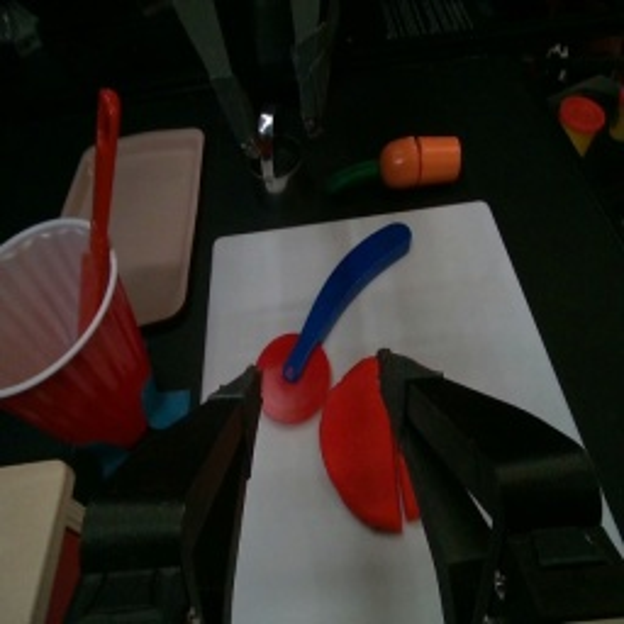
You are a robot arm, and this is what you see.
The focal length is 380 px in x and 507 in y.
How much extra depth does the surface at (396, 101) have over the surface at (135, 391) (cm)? Approximately 20.8 cm.
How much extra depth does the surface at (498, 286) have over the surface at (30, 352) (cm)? Approximately 7.6 cm.
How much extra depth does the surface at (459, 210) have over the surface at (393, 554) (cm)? Approximately 13.5 cm.
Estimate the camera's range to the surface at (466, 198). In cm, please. Approximately 38.8 cm.
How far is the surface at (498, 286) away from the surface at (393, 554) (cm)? Approximately 19.7 cm.
